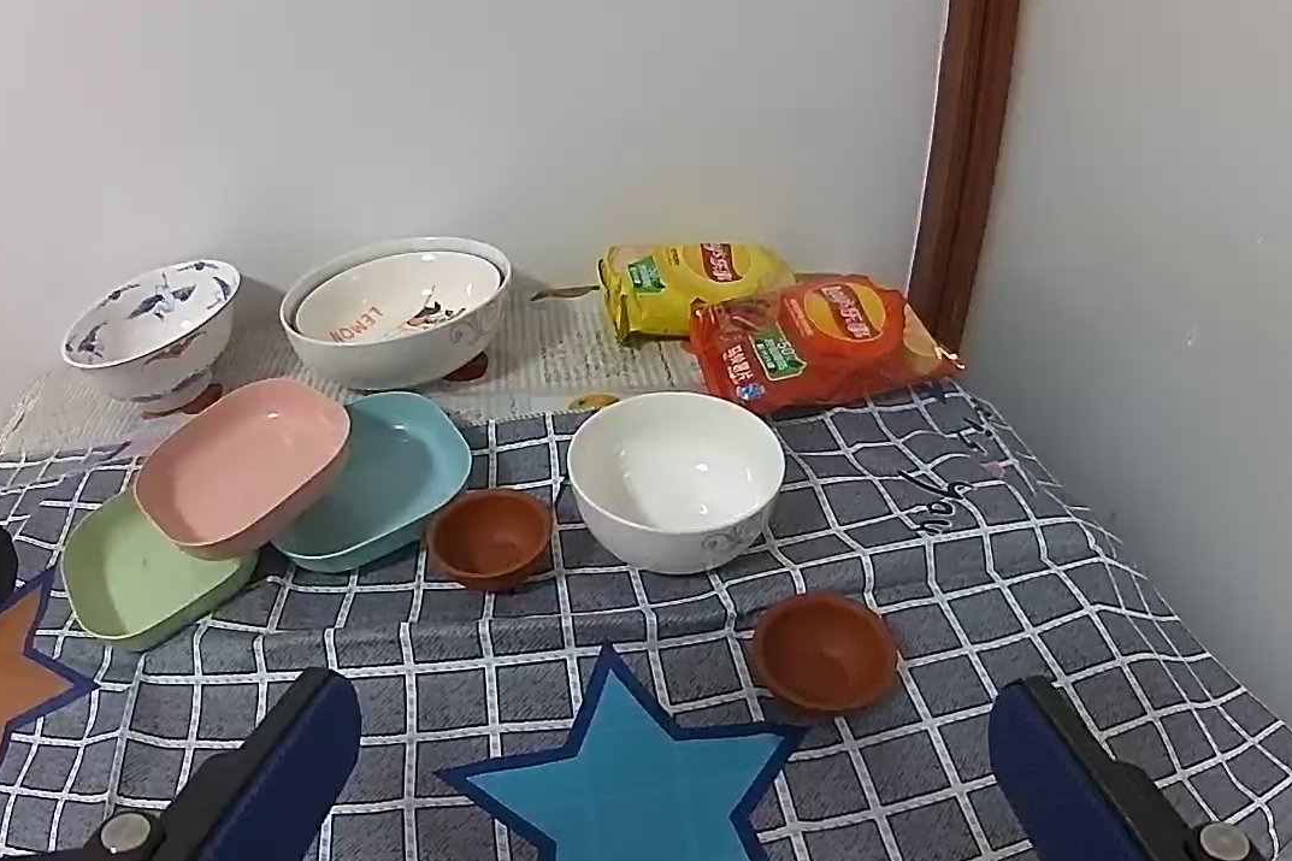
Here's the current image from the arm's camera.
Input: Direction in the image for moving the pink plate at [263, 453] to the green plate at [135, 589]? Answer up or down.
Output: down
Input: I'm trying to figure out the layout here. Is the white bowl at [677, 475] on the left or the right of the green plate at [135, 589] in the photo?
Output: right
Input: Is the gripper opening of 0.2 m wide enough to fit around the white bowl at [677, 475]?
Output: yes
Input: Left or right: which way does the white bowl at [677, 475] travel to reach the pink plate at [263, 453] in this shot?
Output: left
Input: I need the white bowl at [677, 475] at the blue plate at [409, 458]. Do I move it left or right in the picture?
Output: left
